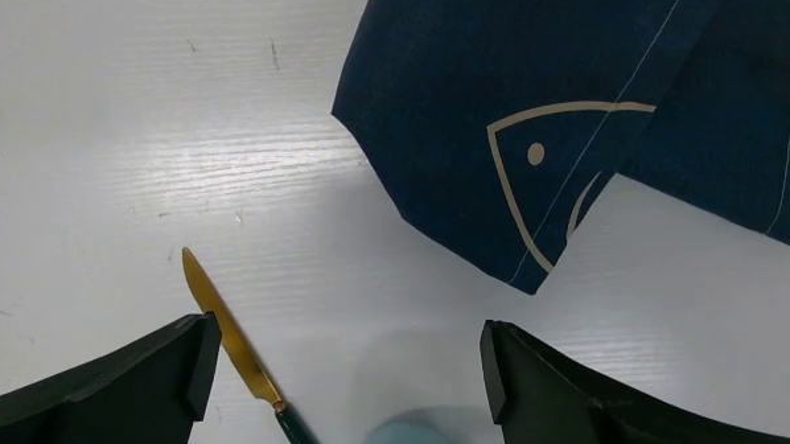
Question: What about the knife at pixel [249, 365], within 130 mm of the jaw tips? Write 1 for yes and 0 for no.
Answer: 0

Question: What's the approach distance from the fingertips to the cloth at pixel [513, 78], in millimetres? Answer in a sentence.
Answer: Counting only the direction the gripper points, the cloth at pixel [513, 78] is ahead of the jaw tips by 152 mm.

Question: So if I just push forward from here, do I pass within 50 mm of the cloth at pixel [513, 78]? Write 1 for yes and 0 for no.
Answer: 0

